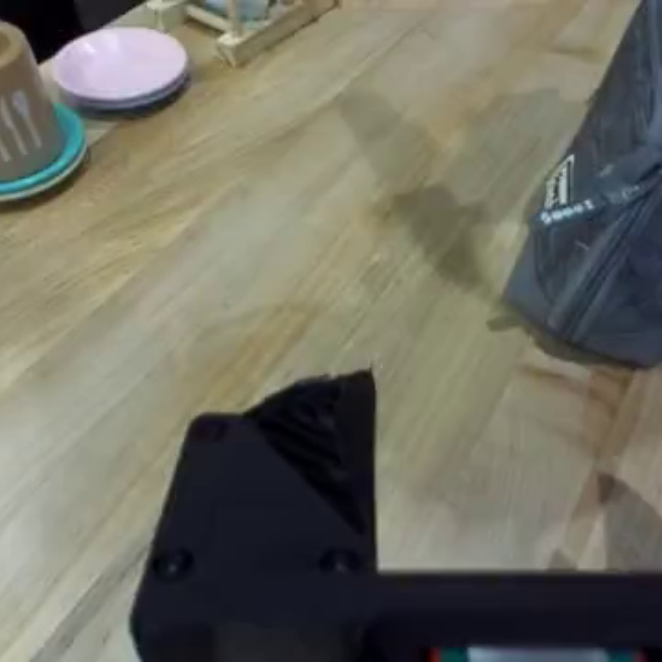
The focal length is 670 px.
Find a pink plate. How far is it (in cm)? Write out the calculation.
Position in the image: (122, 63)
Edge pixels: (54, 65), (186, 65)
Size in pixels = 186 - 54 = 132 px
True size: about 7.9 cm
Distance = focal length * true size / size in pixels = 670 * 7.9 / 132 = 40.1 cm
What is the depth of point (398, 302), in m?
0.319
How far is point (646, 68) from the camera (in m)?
0.270
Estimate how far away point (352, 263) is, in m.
0.333
